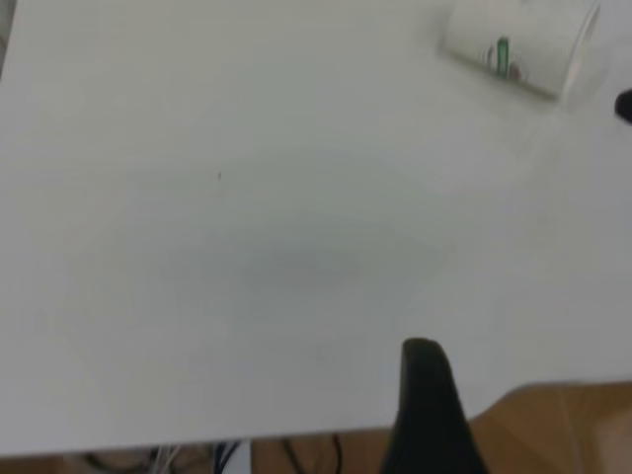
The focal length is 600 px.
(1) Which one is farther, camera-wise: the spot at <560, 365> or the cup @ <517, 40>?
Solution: The cup @ <517, 40>.
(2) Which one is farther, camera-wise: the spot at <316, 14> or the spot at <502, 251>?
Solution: The spot at <316, 14>.
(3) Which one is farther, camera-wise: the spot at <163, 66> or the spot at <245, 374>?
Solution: The spot at <163, 66>.
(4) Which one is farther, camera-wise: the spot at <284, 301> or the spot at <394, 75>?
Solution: The spot at <394, 75>.
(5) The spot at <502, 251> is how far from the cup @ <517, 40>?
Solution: 19.5 cm.
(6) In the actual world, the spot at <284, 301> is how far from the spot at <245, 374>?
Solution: 6.7 cm.
